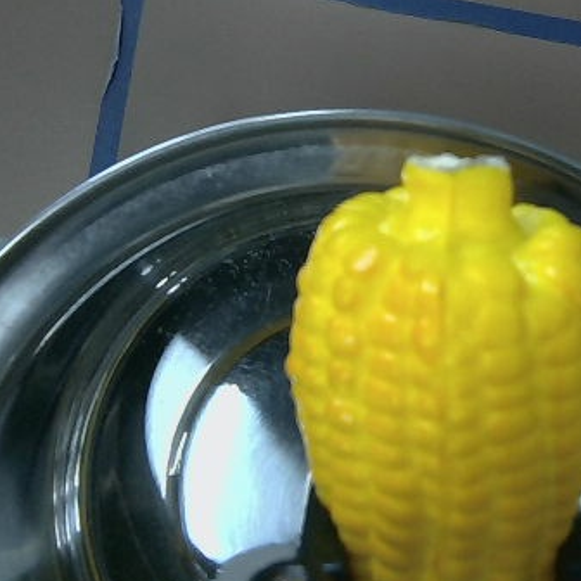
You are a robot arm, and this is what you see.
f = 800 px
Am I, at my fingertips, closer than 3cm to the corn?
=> no
